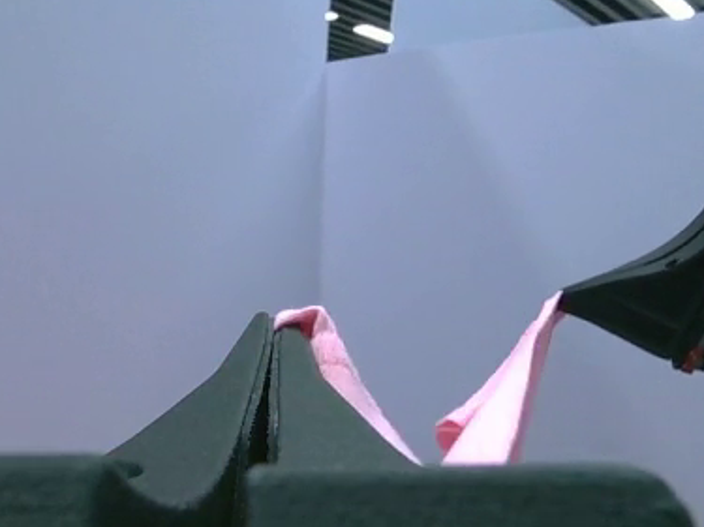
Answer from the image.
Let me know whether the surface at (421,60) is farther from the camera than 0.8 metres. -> Yep
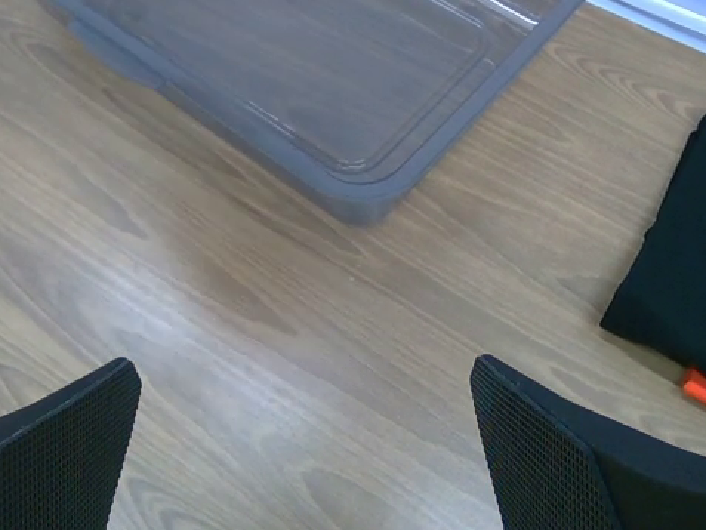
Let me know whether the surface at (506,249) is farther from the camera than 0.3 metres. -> Yep
